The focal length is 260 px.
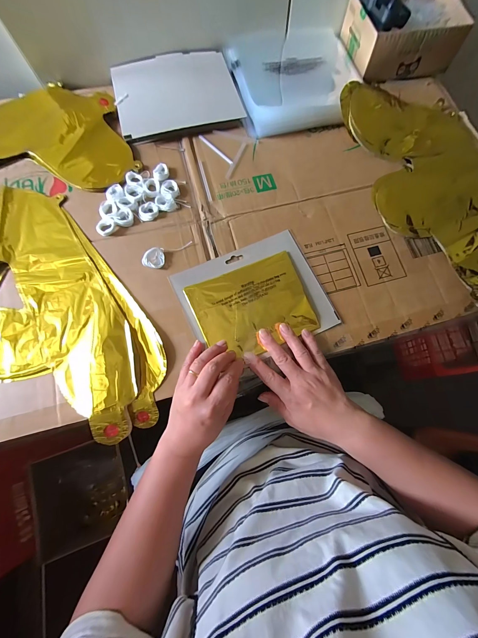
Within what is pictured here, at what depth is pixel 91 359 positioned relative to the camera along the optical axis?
0.350m

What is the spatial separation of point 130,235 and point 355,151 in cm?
40.8

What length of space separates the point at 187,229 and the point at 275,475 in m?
0.375

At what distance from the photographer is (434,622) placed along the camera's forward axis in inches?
5.94

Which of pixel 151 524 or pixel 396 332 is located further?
pixel 396 332

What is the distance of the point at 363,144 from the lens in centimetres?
44.8

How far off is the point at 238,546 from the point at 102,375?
251mm

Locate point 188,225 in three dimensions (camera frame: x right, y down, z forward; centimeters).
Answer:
(-7.6, -14.4, 41.7)

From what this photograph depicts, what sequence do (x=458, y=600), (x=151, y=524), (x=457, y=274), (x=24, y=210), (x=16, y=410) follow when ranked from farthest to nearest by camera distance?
(x=24, y=210) → (x=457, y=274) → (x=16, y=410) → (x=151, y=524) → (x=458, y=600)

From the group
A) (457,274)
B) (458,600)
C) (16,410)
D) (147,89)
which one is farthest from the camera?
(147,89)

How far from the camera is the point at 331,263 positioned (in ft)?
1.296

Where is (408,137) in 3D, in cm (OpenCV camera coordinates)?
(29.8, -31.7, 45.4)

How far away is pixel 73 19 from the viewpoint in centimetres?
50.3

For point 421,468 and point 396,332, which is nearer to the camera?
point 421,468

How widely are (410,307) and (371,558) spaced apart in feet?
1.036

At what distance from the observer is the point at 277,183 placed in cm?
44.0

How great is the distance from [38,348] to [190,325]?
0.200 metres

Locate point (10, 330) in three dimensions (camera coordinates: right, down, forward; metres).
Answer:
(-0.307, 0.017, 0.372)

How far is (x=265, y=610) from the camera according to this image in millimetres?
177

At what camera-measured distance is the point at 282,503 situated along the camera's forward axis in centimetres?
28.9

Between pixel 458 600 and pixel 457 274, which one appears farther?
pixel 457 274

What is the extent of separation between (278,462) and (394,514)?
16.7 cm

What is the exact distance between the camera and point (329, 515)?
257 millimetres
